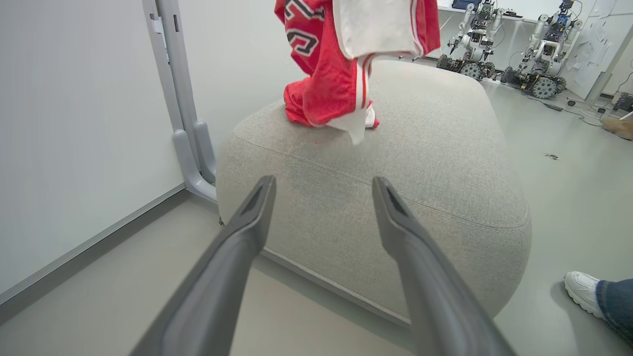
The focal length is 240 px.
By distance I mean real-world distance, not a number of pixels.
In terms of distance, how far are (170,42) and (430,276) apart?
0.717m

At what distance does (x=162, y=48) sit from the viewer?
1.765 ft

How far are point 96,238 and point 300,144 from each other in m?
0.549

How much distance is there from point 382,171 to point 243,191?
0.844ft

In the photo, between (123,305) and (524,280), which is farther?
(524,280)

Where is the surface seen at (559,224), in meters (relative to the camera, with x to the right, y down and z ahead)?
(0.855, 0.130, 0.806)

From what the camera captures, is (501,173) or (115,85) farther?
(115,85)

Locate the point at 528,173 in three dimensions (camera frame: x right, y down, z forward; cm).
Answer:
(98.7, -6.5, 108.4)

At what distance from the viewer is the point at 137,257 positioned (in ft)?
1.916

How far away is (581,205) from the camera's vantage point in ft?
2.969

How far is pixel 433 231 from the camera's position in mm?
328

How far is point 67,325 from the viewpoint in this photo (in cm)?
44.1

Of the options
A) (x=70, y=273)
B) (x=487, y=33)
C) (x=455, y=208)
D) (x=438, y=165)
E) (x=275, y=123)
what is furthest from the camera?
(x=487, y=33)

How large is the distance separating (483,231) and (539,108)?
8.779ft

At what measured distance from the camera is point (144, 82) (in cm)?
52.7

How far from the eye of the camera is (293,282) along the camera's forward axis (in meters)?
0.578

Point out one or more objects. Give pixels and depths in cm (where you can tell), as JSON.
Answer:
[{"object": "grey seat", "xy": [440, 177], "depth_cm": 35.5}, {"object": "red jersey", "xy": [327, 74]}]

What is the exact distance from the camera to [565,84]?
229.6 cm
